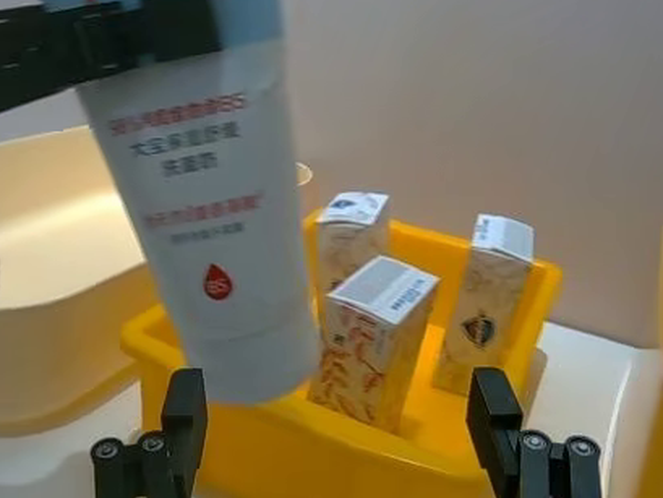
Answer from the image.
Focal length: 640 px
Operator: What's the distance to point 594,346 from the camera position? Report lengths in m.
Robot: Roughly 0.489 m
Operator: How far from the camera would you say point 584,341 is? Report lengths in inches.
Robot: Roughly 19.5 in
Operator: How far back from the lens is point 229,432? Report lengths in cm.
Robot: Roughly 28.3 cm
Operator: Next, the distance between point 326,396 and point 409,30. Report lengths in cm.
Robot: Roughly 31.2 cm
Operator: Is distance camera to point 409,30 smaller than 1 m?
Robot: Yes
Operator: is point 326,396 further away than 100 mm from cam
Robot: Yes
